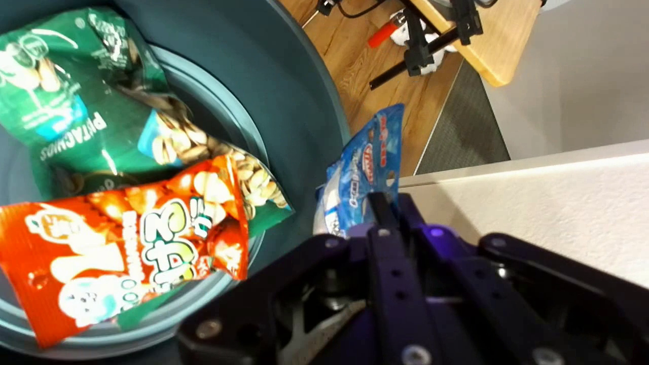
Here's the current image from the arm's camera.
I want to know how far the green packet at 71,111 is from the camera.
Estimated at 22.5cm.
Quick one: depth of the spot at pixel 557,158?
Its depth is about 83.4cm.
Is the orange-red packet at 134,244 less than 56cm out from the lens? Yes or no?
yes
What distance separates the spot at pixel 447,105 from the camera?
The depth is 173.6cm.
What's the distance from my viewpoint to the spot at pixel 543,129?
About 172.6cm from the camera.
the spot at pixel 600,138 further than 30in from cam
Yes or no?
yes
